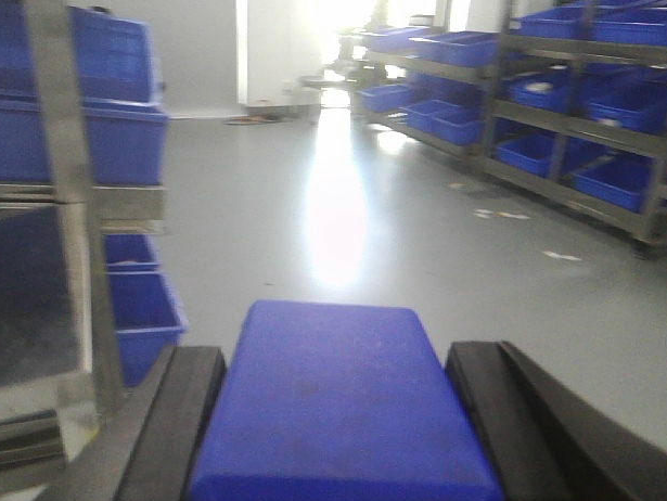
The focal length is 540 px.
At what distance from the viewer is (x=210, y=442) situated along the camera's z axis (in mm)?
81

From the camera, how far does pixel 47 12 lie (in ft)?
2.88

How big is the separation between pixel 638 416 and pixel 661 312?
2.472 ft

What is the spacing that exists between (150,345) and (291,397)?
4.395 ft

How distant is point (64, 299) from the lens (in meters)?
0.62

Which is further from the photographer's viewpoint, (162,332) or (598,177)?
(598,177)

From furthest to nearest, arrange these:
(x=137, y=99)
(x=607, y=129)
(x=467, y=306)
(x=607, y=129)
(x=467, y=306)
(x=137, y=99)

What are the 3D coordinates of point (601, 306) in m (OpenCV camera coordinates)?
(1.115, 0.232, 2.247)

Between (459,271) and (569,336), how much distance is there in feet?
2.06

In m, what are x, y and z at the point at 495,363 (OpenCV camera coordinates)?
(0.031, 0.022, 0.103)

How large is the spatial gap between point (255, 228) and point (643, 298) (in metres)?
1.92

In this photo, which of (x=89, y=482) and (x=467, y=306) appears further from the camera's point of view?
(x=467, y=306)

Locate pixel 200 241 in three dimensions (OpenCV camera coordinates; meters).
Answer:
(-0.699, -0.049, 2.805)

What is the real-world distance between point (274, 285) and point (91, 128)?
138.9 centimetres

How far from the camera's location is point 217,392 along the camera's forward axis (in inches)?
3.90

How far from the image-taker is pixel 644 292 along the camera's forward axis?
236.6 centimetres

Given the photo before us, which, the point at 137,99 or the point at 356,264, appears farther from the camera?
the point at 356,264

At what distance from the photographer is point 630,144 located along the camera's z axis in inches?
110.44

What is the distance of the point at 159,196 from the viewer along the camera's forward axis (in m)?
1.09

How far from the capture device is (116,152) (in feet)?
3.60

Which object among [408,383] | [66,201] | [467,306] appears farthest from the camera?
[467,306]

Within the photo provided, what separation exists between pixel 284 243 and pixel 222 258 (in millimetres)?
349

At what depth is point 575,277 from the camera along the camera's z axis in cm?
250.0
